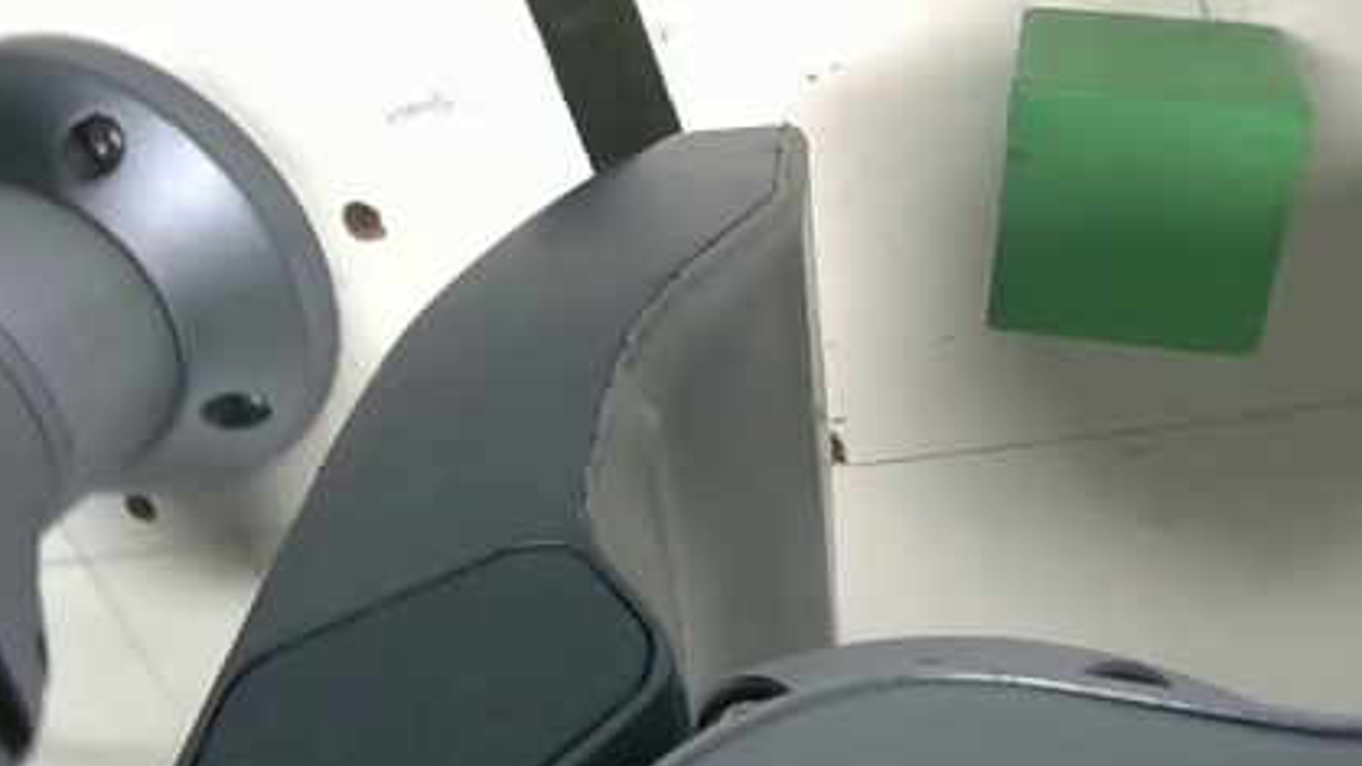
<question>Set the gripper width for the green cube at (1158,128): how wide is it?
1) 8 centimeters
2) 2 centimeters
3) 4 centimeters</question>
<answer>3) 4 centimeters</answer>
